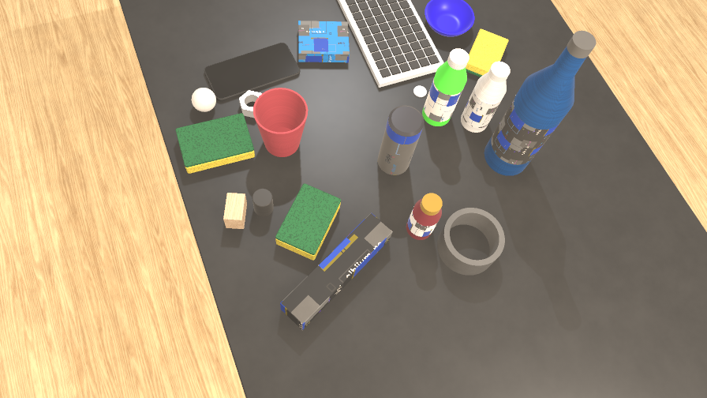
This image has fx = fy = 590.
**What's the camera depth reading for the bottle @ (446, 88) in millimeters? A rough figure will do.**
916 millimetres

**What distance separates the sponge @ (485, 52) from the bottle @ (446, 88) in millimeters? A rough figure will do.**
195 millimetres

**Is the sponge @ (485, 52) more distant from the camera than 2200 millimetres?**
No

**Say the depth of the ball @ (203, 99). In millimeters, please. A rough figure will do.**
952 millimetres

